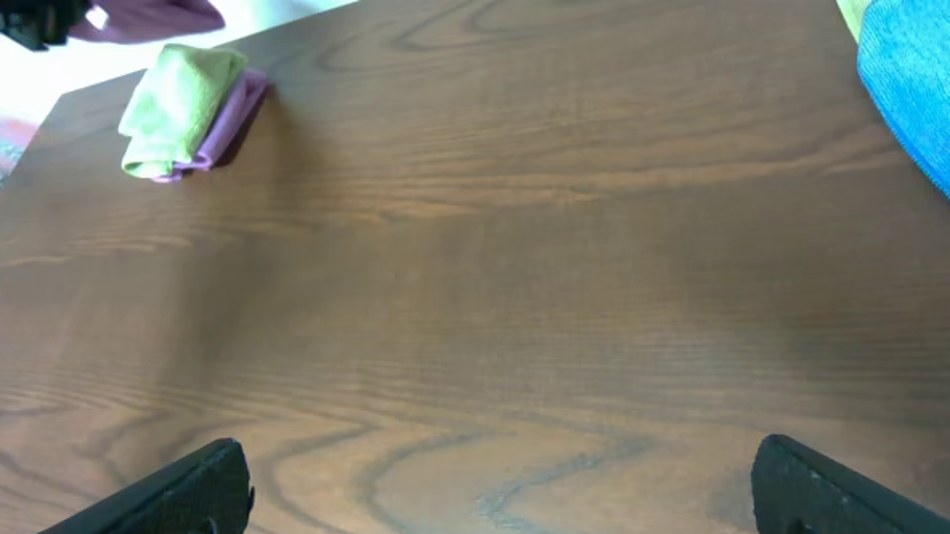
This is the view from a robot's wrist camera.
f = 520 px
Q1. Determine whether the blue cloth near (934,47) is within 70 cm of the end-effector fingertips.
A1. yes

